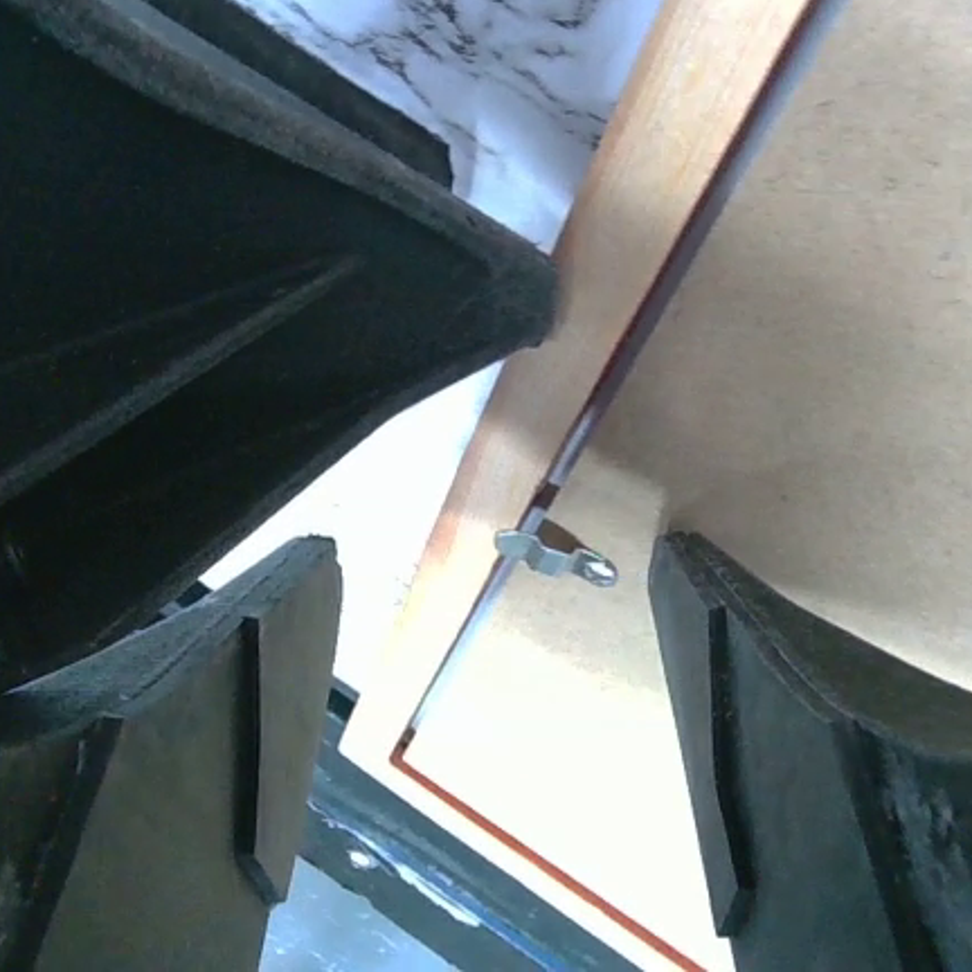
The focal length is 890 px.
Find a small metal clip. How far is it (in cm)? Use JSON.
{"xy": [552, 550], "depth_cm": 16.4}
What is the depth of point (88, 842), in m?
0.066
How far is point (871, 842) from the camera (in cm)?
6.0
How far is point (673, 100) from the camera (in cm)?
10.2
